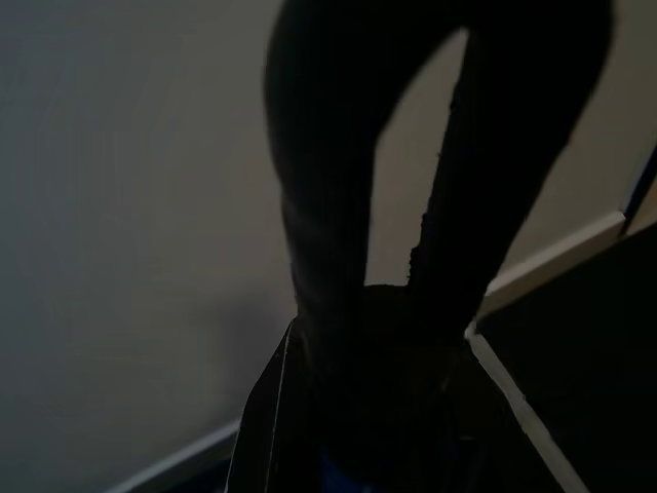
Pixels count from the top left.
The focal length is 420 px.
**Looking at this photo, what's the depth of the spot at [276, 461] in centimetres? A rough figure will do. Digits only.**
6

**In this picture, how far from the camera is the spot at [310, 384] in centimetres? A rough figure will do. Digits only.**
7

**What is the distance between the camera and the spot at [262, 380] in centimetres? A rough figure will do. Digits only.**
7

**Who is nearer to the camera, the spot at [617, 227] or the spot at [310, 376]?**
spot at [310, 376]

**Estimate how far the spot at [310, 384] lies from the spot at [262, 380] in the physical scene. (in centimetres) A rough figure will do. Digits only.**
1

